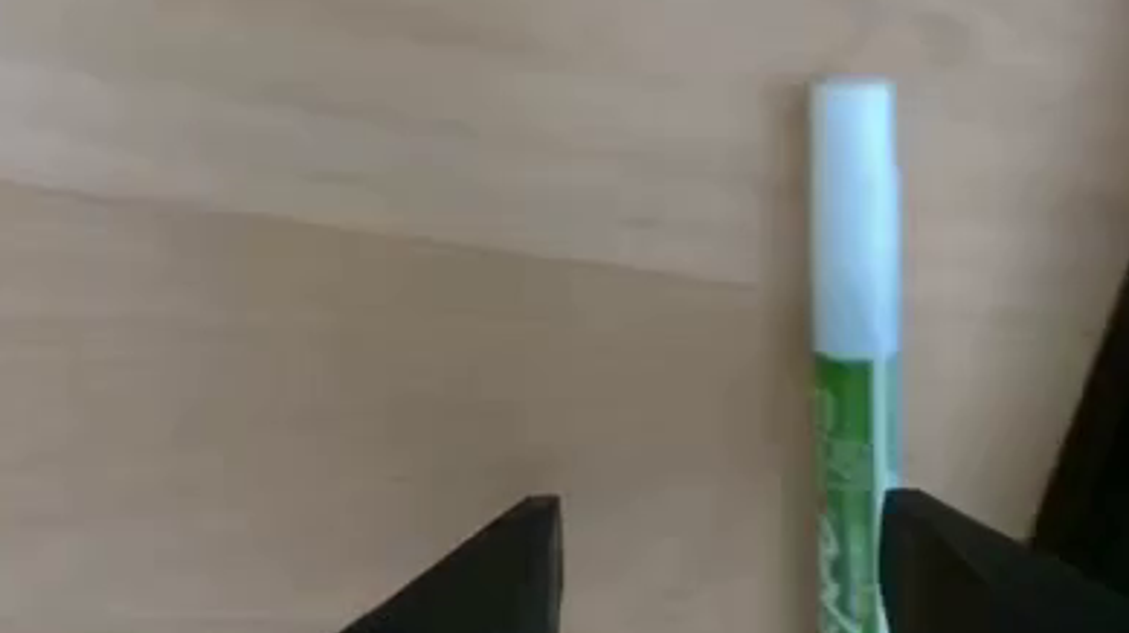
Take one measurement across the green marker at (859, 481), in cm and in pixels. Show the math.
Physical size ≈ 1.0 cm
Endpoints: (817, 482), (896, 481)
Size in pixels = √((896 - 817)² + (482 - 481)²) = 79 px
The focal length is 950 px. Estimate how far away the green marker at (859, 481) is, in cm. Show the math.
Distance = focal length × physical size / size in pixels = 950 × 1.0 / 79 = 12.0 cm
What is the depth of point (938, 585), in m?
0.088
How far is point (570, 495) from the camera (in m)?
0.123
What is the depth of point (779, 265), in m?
0.120
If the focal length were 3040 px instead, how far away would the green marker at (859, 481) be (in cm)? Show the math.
Distance = focal length × physical size / size in pixels = 3040 × 1.0 / 79 = 38.5 cm
